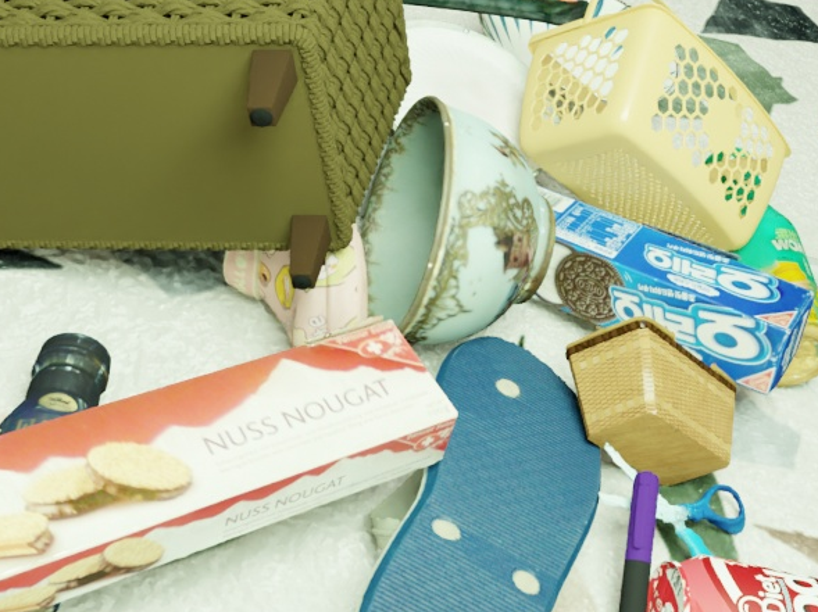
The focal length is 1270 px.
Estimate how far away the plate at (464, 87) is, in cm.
92.3
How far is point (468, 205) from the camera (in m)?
0.763
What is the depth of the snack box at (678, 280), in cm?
86.0
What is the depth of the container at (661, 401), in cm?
78.4
